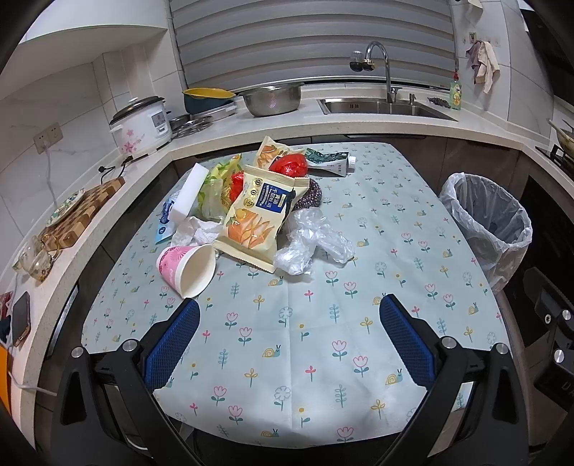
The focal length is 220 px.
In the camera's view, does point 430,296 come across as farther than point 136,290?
No

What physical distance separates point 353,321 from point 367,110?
1107mm

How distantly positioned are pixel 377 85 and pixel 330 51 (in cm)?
32.1

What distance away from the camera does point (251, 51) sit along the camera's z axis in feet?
2.91

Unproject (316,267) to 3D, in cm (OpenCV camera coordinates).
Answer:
(3.9, 4.8, 29.6)

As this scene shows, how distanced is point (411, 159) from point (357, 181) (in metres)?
0.40

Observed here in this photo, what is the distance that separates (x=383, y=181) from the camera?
0.44 meters

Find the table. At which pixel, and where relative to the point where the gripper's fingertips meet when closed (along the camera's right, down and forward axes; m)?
(323, 358), offset (0.037, 0.097, 0.071)

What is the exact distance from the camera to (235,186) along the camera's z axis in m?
0.37

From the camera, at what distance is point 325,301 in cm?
25.5

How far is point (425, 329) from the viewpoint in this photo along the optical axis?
0.237 feet

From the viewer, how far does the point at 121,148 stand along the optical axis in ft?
2.21

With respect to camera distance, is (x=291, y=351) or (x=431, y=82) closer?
(x=291, y=351)

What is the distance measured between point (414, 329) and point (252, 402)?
0.613 ft

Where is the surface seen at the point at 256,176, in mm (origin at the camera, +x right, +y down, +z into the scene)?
(-51, -90, 344)

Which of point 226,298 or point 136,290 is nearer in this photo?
point 226,298

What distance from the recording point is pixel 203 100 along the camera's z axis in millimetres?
851

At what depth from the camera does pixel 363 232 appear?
332mm
